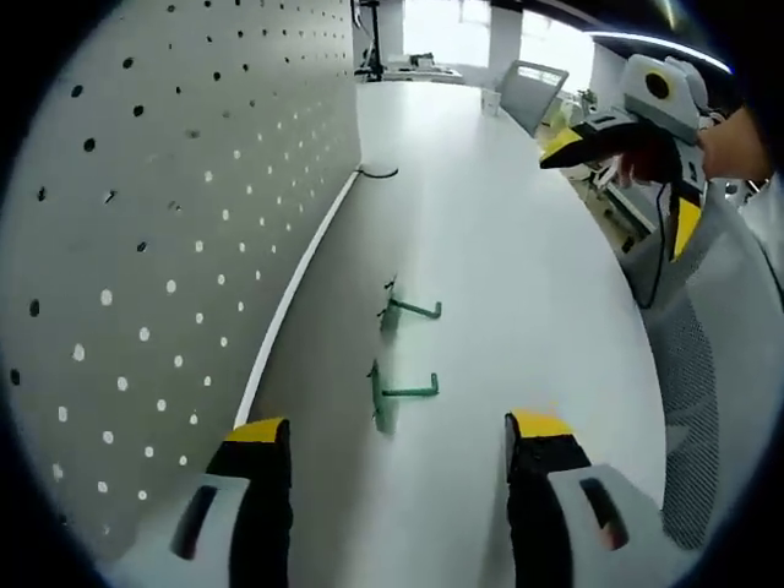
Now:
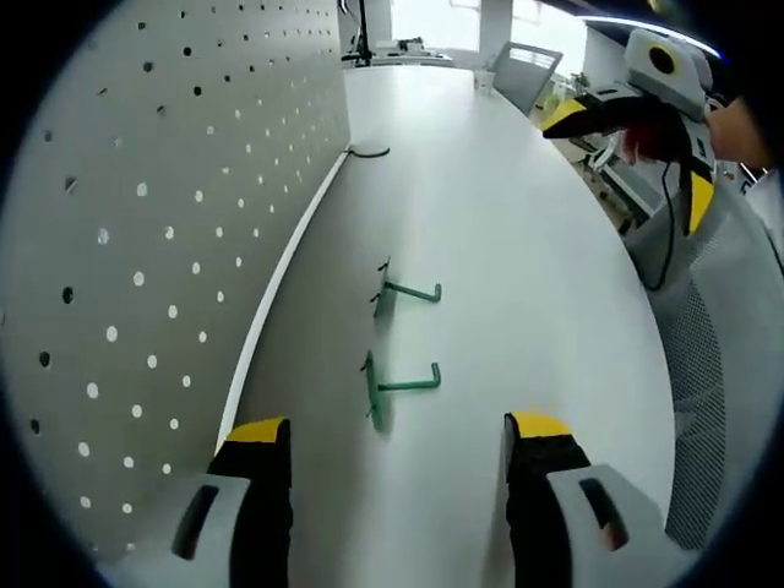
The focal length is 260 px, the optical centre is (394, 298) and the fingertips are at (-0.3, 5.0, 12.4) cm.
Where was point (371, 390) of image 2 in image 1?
[375, 394]
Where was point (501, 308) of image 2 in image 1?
[498, 324]
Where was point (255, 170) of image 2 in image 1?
[274, 190]
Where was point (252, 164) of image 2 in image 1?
[272, 183]
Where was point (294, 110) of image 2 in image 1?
[310, 133]
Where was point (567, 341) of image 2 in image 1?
[561, 355]
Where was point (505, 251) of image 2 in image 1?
[504, 271]
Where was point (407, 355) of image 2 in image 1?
[409, 365]
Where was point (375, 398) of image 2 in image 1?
[379, 402]
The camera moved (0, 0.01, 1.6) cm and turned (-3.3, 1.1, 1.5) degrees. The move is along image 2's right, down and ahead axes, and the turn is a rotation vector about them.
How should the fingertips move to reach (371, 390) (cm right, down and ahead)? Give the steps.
Same point in image 1: (375, 394)
Lens distortion: too large to triangulate
Depth by eye ≈ 13.9 cm
Right of the camera ≈ -1.3 cm
Down from the camera ≈ 5.1 cm
Offset = (right, down, depth) − fingertips = (-1.3, 5.1, 13.9) − (-0.3, 5.0, 12.4) = (-1.0, 0.1, 1.5) cm
Would closing now pinch that exact spot? maybe
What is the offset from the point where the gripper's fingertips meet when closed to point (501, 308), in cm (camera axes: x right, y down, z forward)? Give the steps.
Same point in image 1: (498, 324)
Lens distortion: small
Without the rotation = (498, 324) rotated by (3.3, -1.1, -1.5) degrees = (492, 306)
Shift in x = 492 − 501 = -9 px, too small to triangulate
Depth by eye ≈ 17.4 cm
Right of the camera ≈ 7.6 cm
Down from the camera ≈ 0.7 cm
Offset = (right, down, depth) − fingertips = (7.6, 0.7, 17.4) − (-0.3, 5.0, 12.4) = (7.9, -4.3, 5.0) cm
Would closing now pinch that exact spot? no
